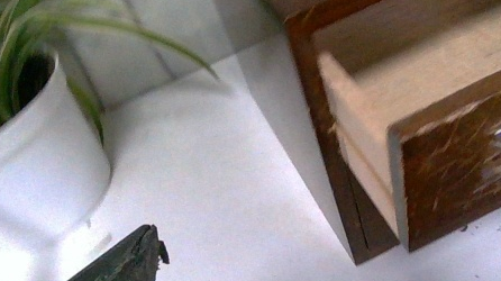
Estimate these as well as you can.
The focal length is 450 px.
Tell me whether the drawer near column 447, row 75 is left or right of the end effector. Right
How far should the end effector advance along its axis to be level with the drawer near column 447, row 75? 6.0 inches
